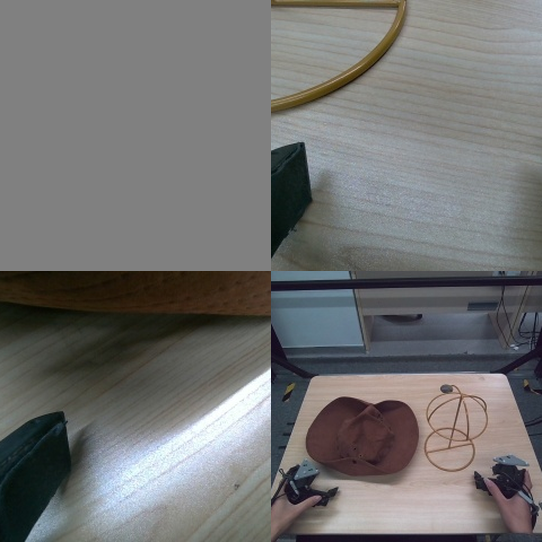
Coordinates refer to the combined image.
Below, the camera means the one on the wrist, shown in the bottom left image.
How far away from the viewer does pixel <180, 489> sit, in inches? About 4.0 in from the camera.
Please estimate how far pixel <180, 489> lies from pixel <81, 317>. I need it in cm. About 10.9 cm apart.
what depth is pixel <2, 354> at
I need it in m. That's 0.141 m.
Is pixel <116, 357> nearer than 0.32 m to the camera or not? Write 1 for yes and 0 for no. 1
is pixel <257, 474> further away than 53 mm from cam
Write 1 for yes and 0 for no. 1
